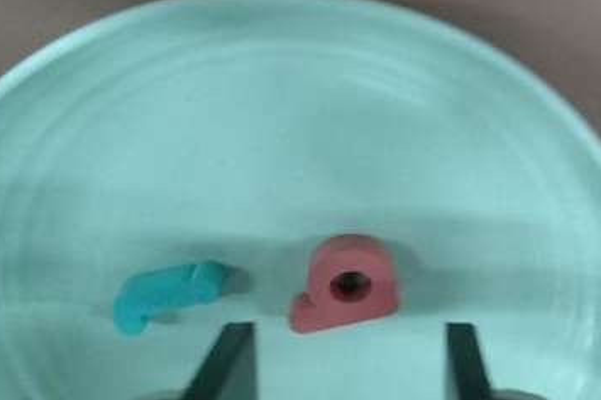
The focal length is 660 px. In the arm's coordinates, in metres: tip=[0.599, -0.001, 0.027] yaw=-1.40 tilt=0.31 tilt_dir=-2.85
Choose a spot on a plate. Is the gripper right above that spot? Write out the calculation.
Plate: pixel (236, 127)
Going straight down, the gripper lands at: (349, 306)
Offset right in the image ≈ -0.027 m
Offset up in the image ≈ 0.050 m
Image right, in the arm's axes = (cos(yaw), sin(yaw)) = (cos(-1.40), sin(-1.40)) = (0.170, -0.985)
Image up, in the arm's axes = (-sin(yaw), cos(yaw)) = (0.985, 0.170)
Move = offset right × image right + offset up × image up = -0.027 × (0.170, -0.985) + 0.050 × (0.985, 0.170) = (0.045, 0.035) m
New position = tip + move = (0.599, -0.001) + (0.045, 0.035) = (0.644, 0.034) m
Distance to move = √(0.045² + 0.035²) = 0.057 m
Lined up (within 0.02 m)? 0.057 ≥ 0.02, so no
